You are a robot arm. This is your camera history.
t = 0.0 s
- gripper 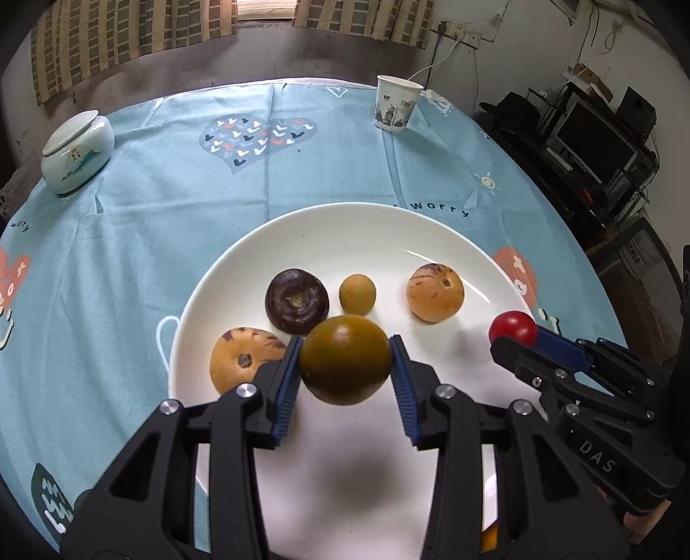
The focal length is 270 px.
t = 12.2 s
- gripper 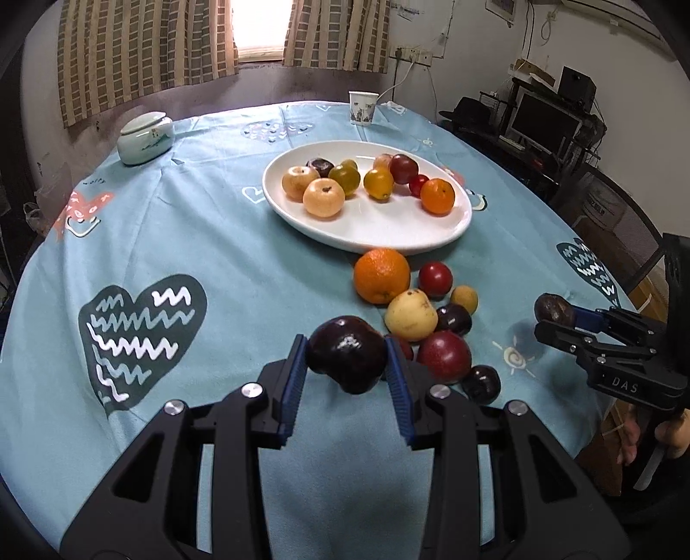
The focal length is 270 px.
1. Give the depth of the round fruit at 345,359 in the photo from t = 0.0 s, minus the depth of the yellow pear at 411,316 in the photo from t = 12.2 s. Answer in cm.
-8.3 cm
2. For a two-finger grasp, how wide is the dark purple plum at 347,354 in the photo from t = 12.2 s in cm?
3.5 cm
